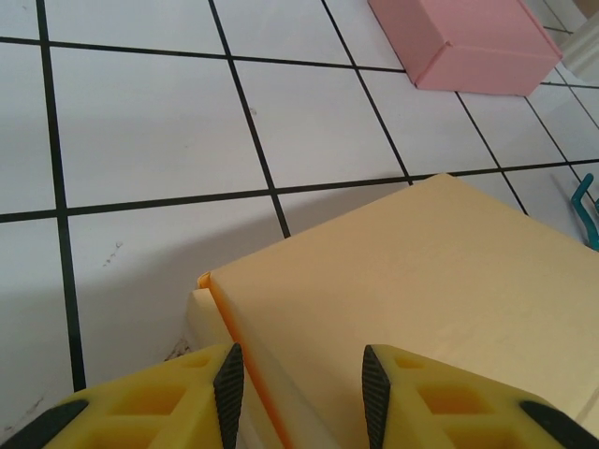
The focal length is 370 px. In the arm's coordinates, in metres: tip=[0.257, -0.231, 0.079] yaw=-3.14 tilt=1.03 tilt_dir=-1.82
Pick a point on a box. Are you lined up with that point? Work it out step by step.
Box: pixel (421, 282)
Going straight down, the gripper lands at: (284, 369)
Offset right in the picture ≈ 0.055 m
Offset up in the picture ≈ 0.034 m
Picture right, in the arm's axes = (cos(yaw), sin(yaw)) = (cos(-3.14), sin(-3.14)) = (-1.000, -0.002)
Picture up, in the arm's axes = (-sin(yaw), cos(yaw)) = (0.002, -1.000)
Move = offset right × picture right + offset up × picture up = 0.055 × (-1.000, -0.002) + 0.034 × (0.002, -1.000) = (-0.055, -0.034) m
New position = tip + move = (0.257, -0.231) + (-0.055, -0.034) = (0.202, -0.265) m
Distance to move = √((-0.055)² + (-0.034)²) = 0.065 m
Lined up (within 0.02 m)? 0.065 ≥ 0.02, so no
